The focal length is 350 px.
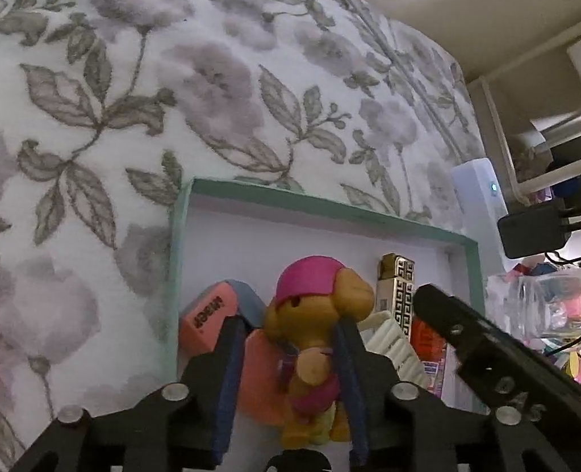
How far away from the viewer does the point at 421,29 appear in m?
0.386

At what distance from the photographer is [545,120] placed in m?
0.570

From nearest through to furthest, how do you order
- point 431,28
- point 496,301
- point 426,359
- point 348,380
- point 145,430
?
1. point 145,430
2. point 348,380
3. point 426,359
4. point 496,301
5. point 431,28

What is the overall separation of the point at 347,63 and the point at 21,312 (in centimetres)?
28.5

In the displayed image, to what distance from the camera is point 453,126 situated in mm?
347

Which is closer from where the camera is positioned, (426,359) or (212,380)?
(212,380)

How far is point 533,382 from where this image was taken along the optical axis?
76 millimetres

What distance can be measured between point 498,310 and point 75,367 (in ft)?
1.196

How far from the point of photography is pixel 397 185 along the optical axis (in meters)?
0.261

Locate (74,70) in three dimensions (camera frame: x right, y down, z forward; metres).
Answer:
(-0.117, -0.090, 0.148)

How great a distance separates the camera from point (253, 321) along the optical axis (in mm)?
150

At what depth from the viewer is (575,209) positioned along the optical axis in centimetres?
22.8

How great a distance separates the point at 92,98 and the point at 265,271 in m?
0.132

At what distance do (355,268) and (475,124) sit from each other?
31.2 cm

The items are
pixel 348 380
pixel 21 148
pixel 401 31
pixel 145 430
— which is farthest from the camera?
pixel 401 31

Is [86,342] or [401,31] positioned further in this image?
[401,31]

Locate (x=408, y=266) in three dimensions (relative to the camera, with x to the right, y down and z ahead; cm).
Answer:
(7.7, 2.0, 21.7)

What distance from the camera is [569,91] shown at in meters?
0.451

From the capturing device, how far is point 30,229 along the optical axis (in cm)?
12.5

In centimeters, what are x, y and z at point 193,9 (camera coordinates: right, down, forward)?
(-6.6, -15.6, 19.7)

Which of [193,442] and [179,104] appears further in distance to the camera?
[179,104]

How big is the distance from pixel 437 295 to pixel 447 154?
206 mm

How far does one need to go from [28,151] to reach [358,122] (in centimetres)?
22.2
